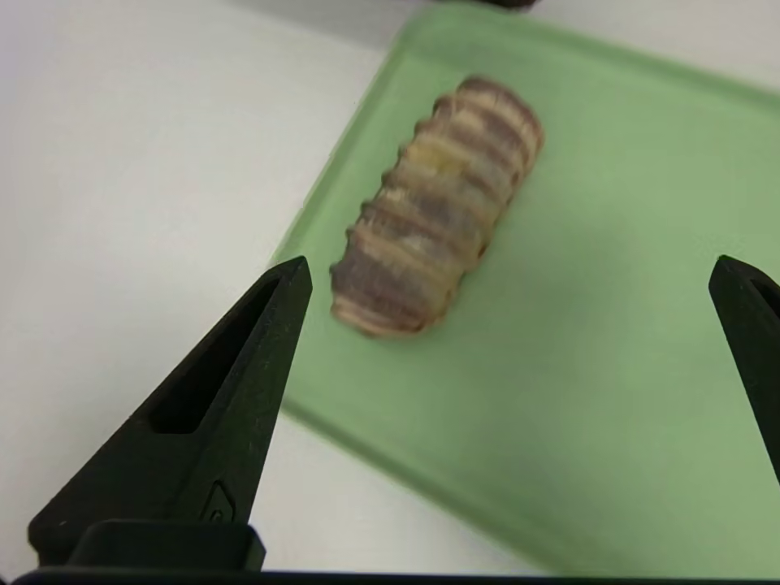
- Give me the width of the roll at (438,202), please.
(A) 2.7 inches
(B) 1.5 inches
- A
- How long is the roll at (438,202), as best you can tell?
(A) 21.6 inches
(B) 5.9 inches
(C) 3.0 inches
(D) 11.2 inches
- B
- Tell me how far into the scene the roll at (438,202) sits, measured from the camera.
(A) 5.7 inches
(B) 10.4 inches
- B
